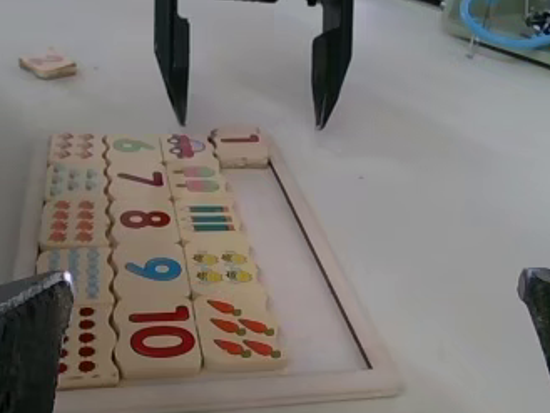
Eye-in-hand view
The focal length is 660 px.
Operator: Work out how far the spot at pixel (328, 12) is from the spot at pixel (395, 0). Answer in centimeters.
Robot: Around 38.0 centimeters.
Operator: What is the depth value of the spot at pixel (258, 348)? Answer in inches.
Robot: Around 8.8 inches.
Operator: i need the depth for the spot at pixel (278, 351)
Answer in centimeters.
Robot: Around 22.3 centimeters.
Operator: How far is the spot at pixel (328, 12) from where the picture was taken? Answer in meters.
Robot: Around 0.378 meters.
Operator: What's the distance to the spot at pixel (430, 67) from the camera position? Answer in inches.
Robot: Around 21.2 inches.
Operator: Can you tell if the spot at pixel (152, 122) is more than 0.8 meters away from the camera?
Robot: No.
